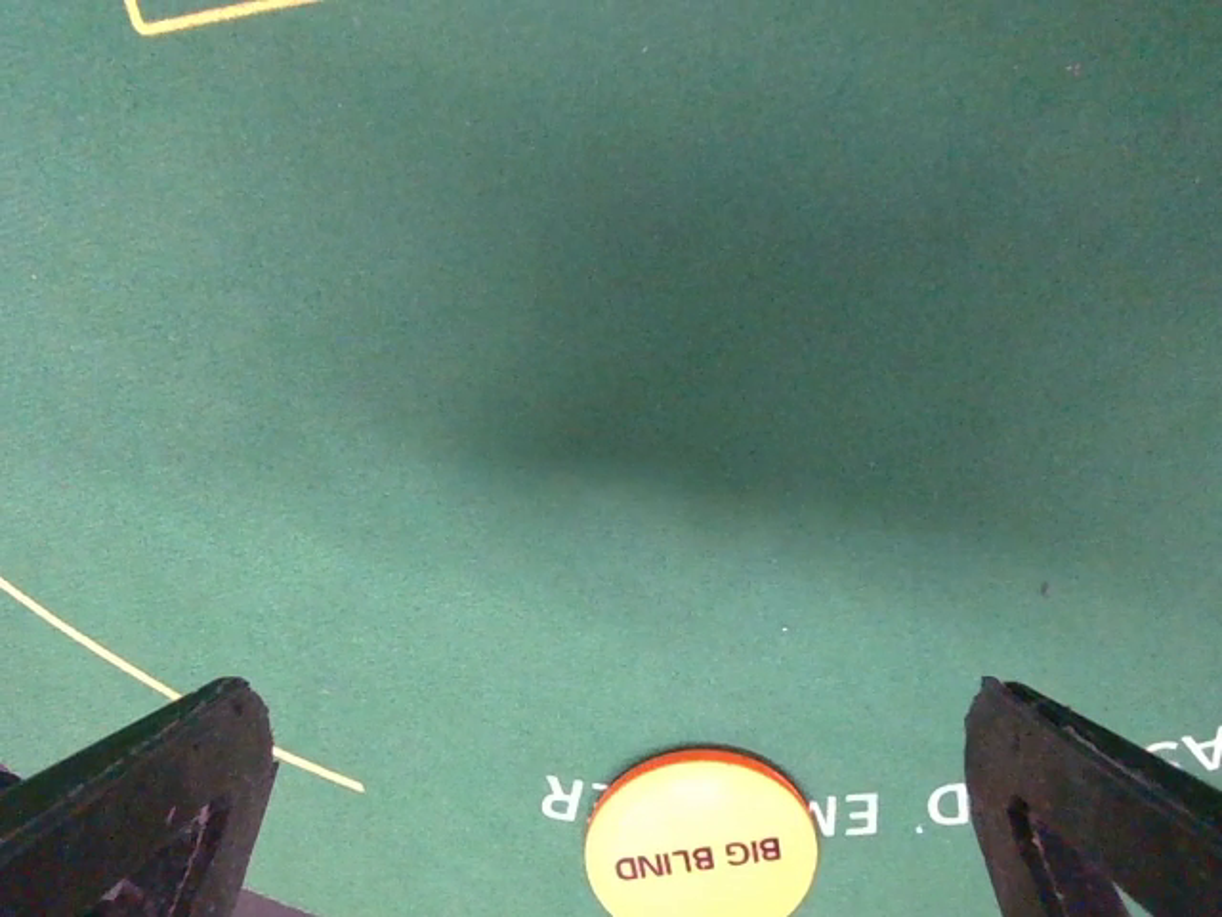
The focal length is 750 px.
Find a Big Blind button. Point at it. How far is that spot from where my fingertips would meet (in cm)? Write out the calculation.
Where the fingertips would meet: pixel (619, 727), depth ≈ 9.5 cm
Big Blind button: pixel (701, 854), depth ≈ 15.6 cm
Ahead = object depth - fingertip depth = 15.6 - 9.5 = 6.1 cm
Right of the fingertips ≈ 1.8 cm
Down from the fingertips ≈ 4.9 cm
Total distance = √(ahead² + right² + down²) = √(6.1² + 1.8² + 4.9²) = 8.0 cm
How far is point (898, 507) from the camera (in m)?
0.134
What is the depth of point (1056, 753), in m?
0.075
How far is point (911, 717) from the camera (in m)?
0.149
